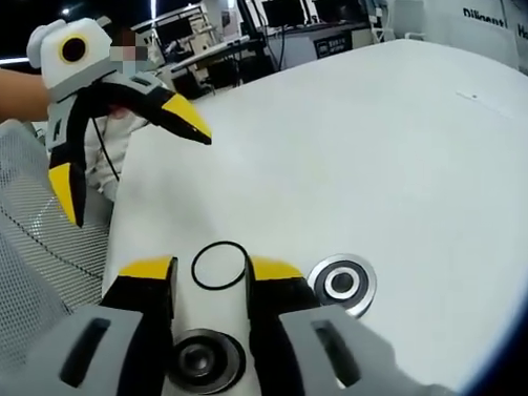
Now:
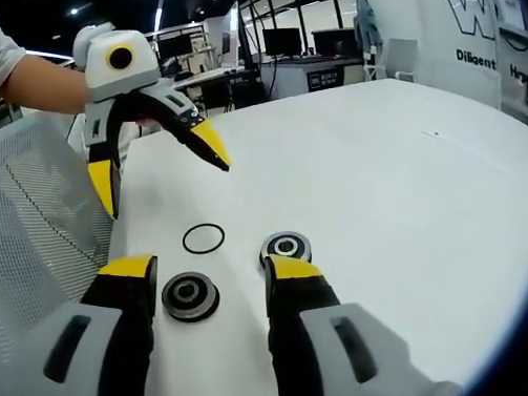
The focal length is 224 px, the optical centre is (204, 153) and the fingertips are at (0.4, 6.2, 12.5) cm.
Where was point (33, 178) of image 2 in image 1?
[11, 195]
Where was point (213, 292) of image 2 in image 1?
[236, 361]
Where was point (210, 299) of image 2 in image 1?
[229, 372]
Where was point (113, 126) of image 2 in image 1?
[77, 124]
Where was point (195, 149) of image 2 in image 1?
[171, 128]
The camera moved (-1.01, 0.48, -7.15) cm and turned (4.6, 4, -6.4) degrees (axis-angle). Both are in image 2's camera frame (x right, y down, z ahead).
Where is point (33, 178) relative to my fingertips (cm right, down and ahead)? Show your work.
Same point in image 1: (11, 195)
Lens distortion: too large to triangulate
Depth by eye ≈ 20.7 cm
Right of the camera ≈ -20.3 cm
Down from the camera ≈ 2.9 cm
From the fingertips = (right, down, depth) - fingertips = (-20.3, 2.9, 20.7) - (0.4, 6.2, 12.5) = (-20.7, -3.3, 8.2) cm
If I closed now, would that point be between the fingertips? no
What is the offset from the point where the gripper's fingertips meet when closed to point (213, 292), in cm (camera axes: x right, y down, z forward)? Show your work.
Same point in image 1: (236, 361)
Lens distortion: too large to triangulate
Depth by eye ≈ 14.3 cm
Right of the camera ≈ 0.7 cm
Down from the camera ≈ 10.3 cm
From the fingertips = (right, down, depth) - fingertips = (0.7, 10.3, 14.3) - (0.4, 6.2, 12.5) = (0.3, 4.1, 1.8) cm
If I closed now, would that point be between the fingertips? no
